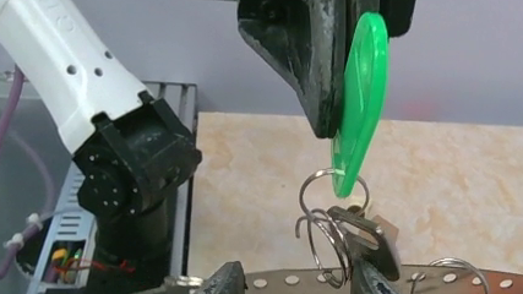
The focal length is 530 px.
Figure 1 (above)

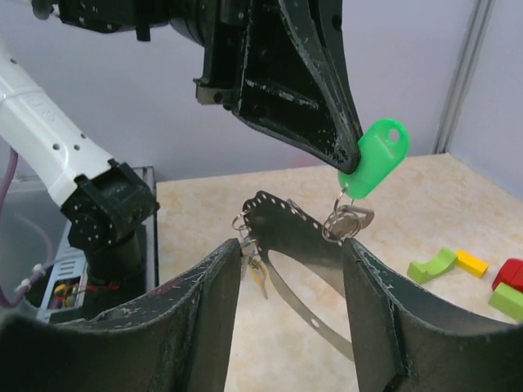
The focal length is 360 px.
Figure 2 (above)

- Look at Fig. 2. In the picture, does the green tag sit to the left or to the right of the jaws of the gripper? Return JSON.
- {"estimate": "right"}
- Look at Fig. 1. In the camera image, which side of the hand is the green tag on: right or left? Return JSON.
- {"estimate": "right"}
